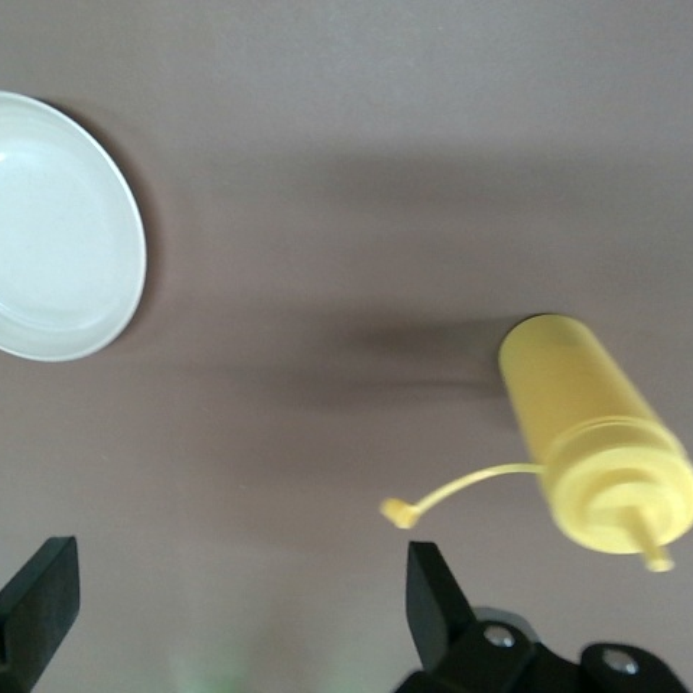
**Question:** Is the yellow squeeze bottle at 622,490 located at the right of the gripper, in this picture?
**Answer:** yes

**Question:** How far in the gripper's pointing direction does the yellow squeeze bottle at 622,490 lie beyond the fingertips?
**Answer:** 2.9 inches

